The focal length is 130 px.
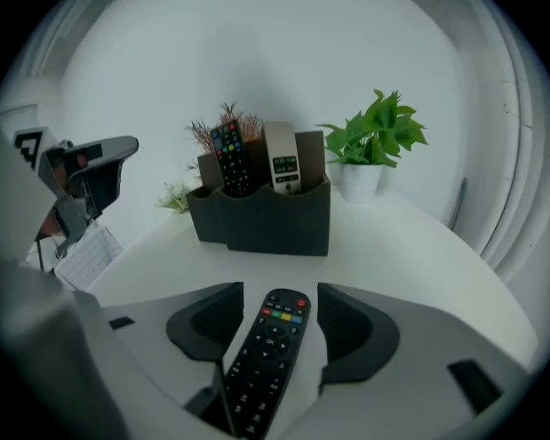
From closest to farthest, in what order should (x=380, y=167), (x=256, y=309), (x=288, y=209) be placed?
(x=256, y=309), (x=288, y=209), (x=380, y=167)

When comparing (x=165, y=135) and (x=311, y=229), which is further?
(x=165, y=135)

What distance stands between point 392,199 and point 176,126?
2.491 ft

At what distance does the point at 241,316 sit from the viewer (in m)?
0.088

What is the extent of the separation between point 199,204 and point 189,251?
3.78 inches

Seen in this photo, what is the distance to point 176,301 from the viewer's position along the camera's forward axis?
2.17 inches

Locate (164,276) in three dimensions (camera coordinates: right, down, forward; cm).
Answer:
(-19.0, 9.8, 18.5)

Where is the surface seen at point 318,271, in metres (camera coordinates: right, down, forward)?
(0.057, 0.068, 0.165)

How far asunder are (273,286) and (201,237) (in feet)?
0.602

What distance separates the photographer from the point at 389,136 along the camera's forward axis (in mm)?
184

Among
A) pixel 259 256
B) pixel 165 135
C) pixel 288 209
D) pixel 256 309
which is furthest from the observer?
pixel 165 135

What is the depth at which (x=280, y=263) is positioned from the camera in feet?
0.613

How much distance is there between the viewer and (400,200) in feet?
0.946

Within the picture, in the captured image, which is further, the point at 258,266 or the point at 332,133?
the point at 332,133

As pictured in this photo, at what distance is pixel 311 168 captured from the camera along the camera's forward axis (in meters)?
0.185

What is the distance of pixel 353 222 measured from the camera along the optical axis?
244mm

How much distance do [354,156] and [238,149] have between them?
234 mm

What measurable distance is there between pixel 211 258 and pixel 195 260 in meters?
0.032

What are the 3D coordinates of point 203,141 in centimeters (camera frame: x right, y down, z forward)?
(-18.9, -20.5, 30.0)

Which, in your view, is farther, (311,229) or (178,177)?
(178,177)

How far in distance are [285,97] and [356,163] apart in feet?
0.985

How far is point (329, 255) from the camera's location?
7.31 inches

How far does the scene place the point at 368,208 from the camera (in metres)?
0.281
